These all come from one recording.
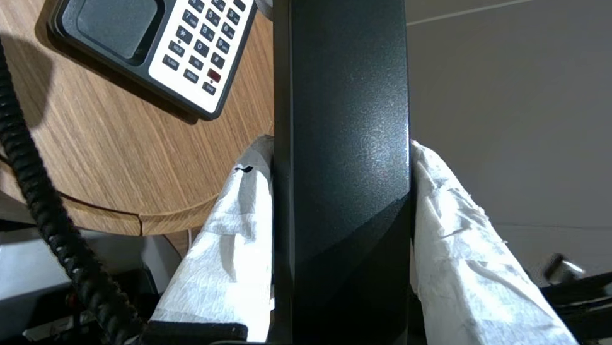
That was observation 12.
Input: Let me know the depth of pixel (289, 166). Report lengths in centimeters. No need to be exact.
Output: 9 centimetres from the camera.
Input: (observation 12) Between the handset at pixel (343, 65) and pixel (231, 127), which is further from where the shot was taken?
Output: That would be pixel (231, 127).
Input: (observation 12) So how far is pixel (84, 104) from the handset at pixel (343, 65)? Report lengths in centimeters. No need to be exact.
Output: That's roughly 30 centimetres.
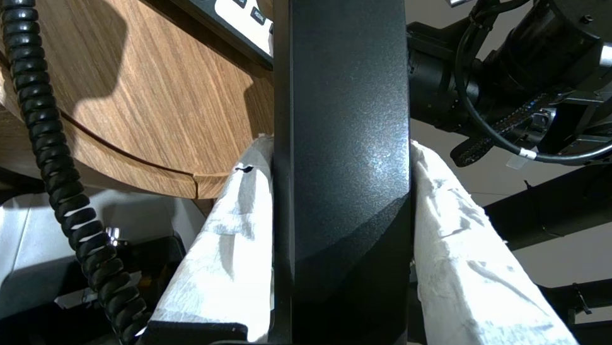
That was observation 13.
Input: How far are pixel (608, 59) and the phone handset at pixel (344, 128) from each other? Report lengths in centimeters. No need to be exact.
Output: Looks like 23 centimetres.
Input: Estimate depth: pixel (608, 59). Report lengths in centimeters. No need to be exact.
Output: About 24 centimetres from the camera.
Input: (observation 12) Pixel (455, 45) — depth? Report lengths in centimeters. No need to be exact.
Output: It's 102 centimetres away.
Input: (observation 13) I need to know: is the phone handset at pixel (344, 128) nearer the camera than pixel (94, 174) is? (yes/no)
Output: Yes
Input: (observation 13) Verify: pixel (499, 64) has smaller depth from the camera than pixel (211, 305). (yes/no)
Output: No
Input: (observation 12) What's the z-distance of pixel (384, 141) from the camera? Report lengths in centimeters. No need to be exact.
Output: Close to 9 centimetres.
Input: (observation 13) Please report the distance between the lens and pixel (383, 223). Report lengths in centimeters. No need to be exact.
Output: I'd say 9 centimetres.
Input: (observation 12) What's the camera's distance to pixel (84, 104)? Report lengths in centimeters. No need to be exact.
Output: Roughly 33 centimetres.
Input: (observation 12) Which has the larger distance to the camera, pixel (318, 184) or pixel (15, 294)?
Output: Pixel (15, 294) is further away.
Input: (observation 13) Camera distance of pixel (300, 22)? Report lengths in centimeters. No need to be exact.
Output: I'd say 9 centimetres.
